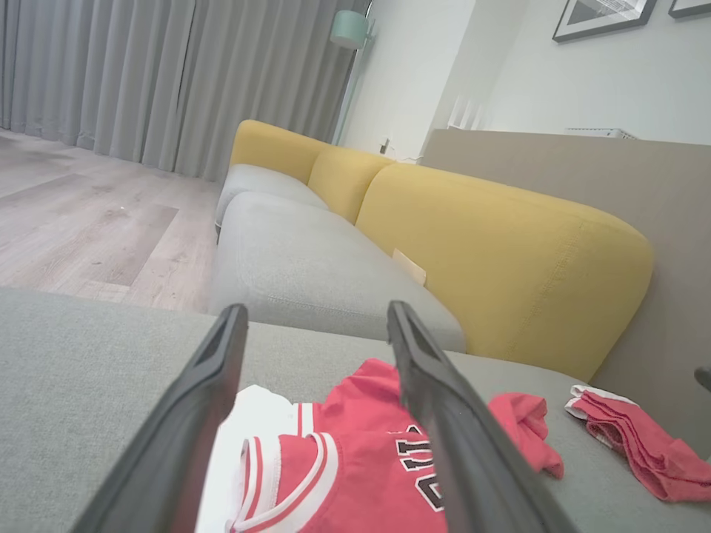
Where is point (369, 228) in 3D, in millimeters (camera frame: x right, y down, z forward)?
(59, -169, 1641)

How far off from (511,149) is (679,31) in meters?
0.579

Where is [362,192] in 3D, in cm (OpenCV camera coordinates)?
(3.3, -36.9, 183.2)

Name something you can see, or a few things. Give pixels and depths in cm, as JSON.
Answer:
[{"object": "garment", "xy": [344, 474], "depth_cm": 24.6}]

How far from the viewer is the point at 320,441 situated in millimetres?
260

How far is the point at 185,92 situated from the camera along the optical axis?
3.241m

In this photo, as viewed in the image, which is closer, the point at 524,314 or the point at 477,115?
the point at 524,314

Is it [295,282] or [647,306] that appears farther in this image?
[647,306]

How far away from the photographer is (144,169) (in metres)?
3.074

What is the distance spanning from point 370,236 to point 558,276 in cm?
90.1

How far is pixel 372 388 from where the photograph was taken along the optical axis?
1.221 feet

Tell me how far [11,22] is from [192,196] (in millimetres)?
2139

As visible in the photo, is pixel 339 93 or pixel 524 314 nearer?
pixel 524 314

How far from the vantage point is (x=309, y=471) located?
0.757 ft

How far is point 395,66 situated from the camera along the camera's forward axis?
2630 millimetres

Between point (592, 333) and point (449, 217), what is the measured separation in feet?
1.550

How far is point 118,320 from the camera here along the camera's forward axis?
0.377 m

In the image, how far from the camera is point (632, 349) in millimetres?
894
